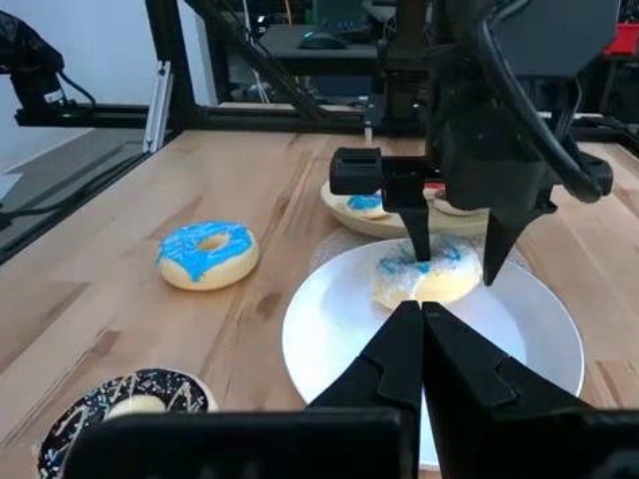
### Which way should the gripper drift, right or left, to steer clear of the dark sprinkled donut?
right

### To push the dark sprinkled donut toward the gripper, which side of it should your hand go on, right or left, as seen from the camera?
left

